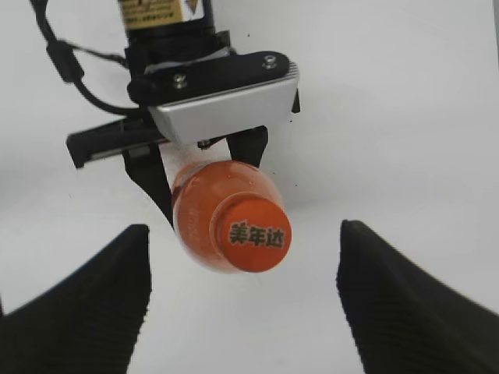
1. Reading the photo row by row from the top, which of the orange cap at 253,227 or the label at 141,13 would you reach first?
the label
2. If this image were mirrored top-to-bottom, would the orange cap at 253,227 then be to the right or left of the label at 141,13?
right
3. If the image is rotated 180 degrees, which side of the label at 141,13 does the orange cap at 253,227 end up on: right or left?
left
